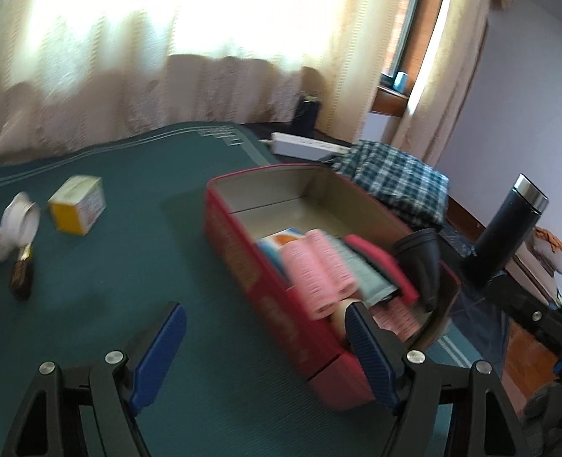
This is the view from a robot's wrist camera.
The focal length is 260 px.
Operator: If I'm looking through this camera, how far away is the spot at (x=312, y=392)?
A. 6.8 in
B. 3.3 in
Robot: A
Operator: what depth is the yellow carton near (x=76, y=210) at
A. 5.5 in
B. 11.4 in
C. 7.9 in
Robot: C
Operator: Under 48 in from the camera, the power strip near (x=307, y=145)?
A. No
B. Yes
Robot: B
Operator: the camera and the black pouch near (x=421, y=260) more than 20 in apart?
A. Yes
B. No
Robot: B
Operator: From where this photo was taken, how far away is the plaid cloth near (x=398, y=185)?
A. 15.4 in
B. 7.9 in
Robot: A
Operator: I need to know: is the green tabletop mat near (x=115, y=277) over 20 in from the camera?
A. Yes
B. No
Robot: B
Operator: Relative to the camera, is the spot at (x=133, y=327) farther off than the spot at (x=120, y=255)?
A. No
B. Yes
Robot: A
